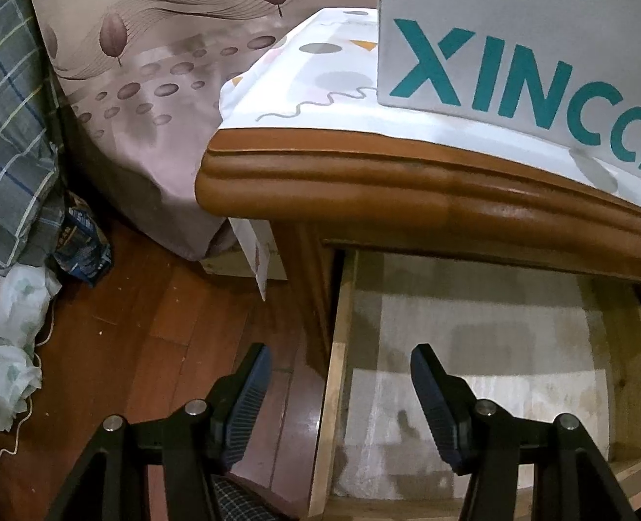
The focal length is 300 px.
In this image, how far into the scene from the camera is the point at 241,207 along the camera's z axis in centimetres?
11.7

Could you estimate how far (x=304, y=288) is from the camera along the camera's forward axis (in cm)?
23.6

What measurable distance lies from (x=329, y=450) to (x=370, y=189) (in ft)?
0.557

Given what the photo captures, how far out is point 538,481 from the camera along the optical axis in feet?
0.157

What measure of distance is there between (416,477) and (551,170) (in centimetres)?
25.7

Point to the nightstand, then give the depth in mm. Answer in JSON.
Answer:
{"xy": [394, 190], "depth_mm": 103}

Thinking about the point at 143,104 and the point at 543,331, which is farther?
the point at 143,104

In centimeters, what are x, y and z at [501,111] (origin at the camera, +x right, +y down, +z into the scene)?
(7.9, -6.7, 10.4)

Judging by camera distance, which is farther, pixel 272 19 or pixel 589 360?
pixel 272 19

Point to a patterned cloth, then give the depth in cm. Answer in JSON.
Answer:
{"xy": [296, 77], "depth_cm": 14.4}

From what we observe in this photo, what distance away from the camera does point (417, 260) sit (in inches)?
12.86

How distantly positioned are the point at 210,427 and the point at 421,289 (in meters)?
0.276

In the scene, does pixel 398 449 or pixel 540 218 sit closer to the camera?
pixel 540 218

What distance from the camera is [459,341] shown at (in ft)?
0.895

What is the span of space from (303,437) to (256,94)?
496 mm

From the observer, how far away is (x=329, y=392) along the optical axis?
0.647 ft

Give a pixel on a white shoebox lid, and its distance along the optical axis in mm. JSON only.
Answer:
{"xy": [539, 53], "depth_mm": 75}

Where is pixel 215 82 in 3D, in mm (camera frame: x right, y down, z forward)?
(-172, -284, 397)

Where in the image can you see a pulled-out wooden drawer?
(630, 351)

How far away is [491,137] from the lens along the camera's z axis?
0.342ft

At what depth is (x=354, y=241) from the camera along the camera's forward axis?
177 mm
